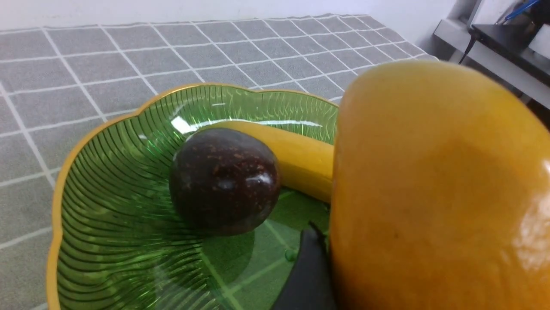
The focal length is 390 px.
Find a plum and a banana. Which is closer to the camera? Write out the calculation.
Plum: at (223, 181), depth ≈ 19.4 cm
Banana: at (300, 153), depth ≈ 26.1 cm
Depths: 19.4 < 26.1
Closer to the camera: plum
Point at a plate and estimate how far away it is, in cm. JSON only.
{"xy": [102, 168], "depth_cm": 20.3}
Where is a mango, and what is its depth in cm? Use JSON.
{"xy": [434, 193], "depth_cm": 7.4}
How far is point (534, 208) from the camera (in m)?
0.07
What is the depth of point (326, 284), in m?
0.08
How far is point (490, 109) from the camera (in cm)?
7.8
